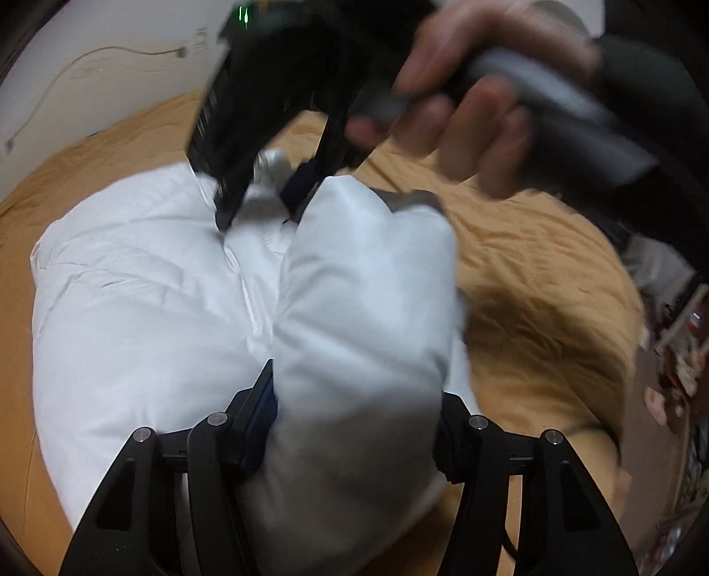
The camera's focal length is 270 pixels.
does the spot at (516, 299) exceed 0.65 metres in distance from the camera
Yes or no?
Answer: No.
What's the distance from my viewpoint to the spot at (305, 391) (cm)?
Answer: 8.5 centimetres.
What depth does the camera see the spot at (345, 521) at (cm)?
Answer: 6.3 centimetres.
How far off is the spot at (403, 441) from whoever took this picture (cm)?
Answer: 7.7 centimetres.
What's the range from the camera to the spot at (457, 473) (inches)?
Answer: 2.5 inches.
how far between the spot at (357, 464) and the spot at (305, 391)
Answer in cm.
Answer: 2.9 centimetres.
